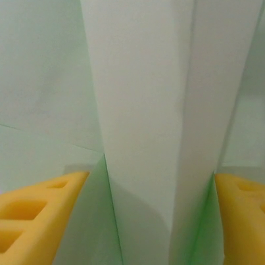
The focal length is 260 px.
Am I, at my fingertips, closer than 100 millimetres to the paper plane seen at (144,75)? yes
